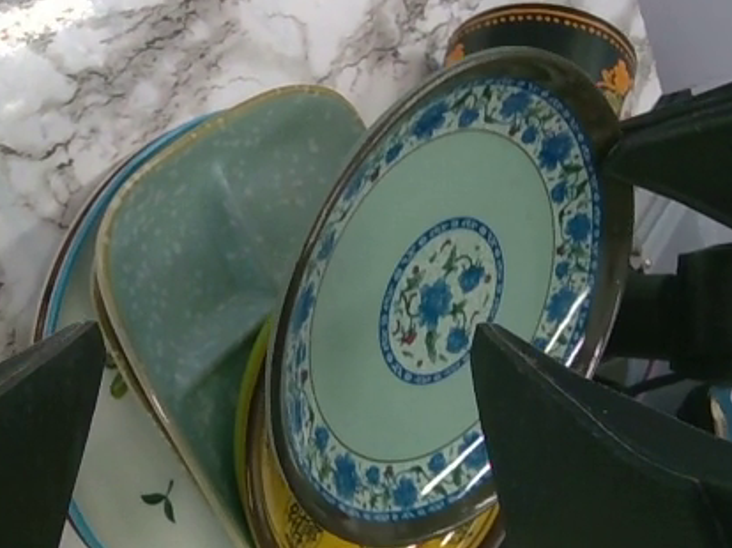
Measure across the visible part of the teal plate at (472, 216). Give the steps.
Real size ≈ 14.6 cm
Edge pixels: (335, 532), (569, 64)
Size in the image = √((569 - 335)² + (532 - 64)²) = 523 px
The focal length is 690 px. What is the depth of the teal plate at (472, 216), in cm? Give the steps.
Distance from the camera = focal length × real size / size in the image = 690 × 14.6 / 523 = 19.3 cm
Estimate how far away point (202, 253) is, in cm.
23.2
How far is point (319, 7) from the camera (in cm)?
34.8
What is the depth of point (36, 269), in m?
0.24
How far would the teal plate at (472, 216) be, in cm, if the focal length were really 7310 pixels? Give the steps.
Distance from the camera = focal length × real size / size in the image = 7310 × 14.6 / 523 = 204.1 cm
